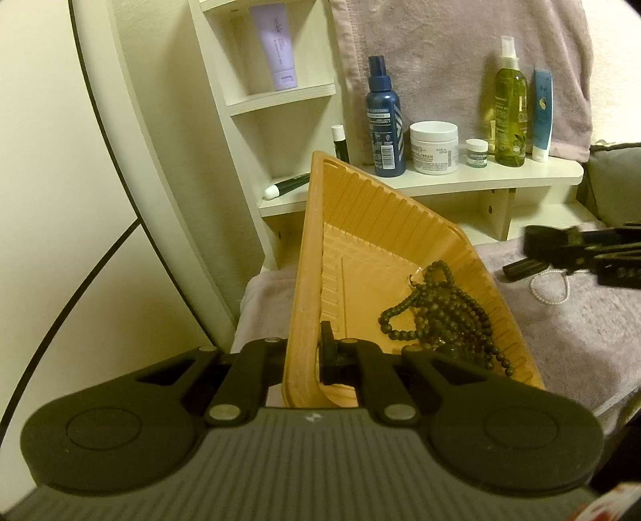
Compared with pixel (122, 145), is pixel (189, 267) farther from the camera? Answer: Yes
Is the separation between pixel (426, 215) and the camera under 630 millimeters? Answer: Yes
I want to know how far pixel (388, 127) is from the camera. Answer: Roughly 314 millimeters.
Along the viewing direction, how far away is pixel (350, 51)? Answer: It's about 301 millimeters away.
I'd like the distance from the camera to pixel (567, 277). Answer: The depth is 273 millimeters.
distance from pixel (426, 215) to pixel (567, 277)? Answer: 211 millimeters or so.
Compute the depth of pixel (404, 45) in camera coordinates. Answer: About 290 millimeters from the camera.
